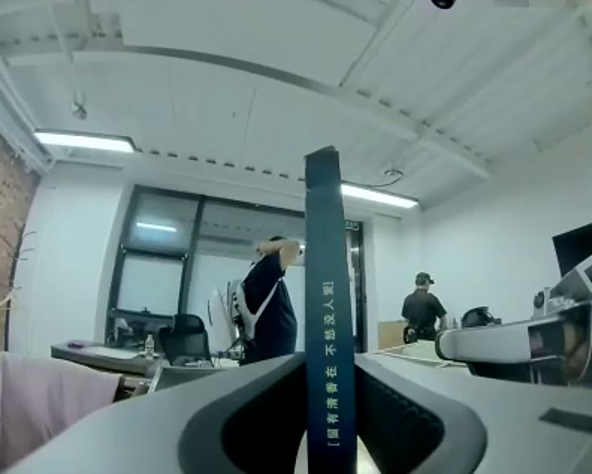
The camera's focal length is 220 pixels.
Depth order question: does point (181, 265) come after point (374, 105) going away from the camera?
Yes.
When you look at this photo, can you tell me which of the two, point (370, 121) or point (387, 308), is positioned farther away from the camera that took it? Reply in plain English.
Point (387, 308) lies farther out.
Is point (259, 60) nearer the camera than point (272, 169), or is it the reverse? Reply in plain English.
Point (259, 60) is closer.
